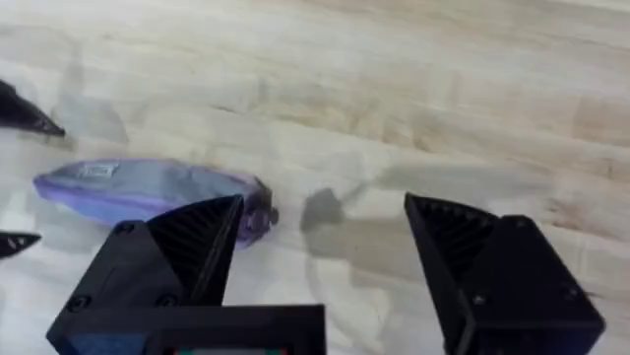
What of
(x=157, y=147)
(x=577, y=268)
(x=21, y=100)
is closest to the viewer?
(x=21, y=100)

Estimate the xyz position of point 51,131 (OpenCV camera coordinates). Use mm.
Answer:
(-253, -39, 339)

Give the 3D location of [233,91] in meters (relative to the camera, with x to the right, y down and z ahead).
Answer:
(-0.097, -0.093, 0.411)

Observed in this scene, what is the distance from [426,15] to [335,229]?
25.0 centimetres

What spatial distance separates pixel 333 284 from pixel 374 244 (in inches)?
2.43

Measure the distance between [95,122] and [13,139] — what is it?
0.374 ft

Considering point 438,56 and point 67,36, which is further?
point 67,36

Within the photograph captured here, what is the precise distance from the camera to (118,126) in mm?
427

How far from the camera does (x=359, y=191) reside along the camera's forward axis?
385 mm

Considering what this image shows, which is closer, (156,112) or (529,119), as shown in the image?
(529,119)

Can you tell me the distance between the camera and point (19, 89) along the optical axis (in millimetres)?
450

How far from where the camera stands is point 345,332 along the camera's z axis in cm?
37.9

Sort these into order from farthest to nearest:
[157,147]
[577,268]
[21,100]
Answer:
[157,147] > [577,268] > [21,100]

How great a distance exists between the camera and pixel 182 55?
0.422m

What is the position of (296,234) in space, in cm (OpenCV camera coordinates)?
(-2.4, 6.7, 39.1)

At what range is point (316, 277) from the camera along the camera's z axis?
0.386 metres

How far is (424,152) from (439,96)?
6.1 centimetres

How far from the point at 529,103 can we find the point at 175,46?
15.55 inches

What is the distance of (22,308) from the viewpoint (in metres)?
0.431

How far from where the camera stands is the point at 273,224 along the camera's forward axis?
0.396 meters

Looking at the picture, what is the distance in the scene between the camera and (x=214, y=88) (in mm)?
414

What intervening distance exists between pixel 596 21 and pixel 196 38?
42.7cm

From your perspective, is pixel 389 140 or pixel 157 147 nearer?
pixel 389 140
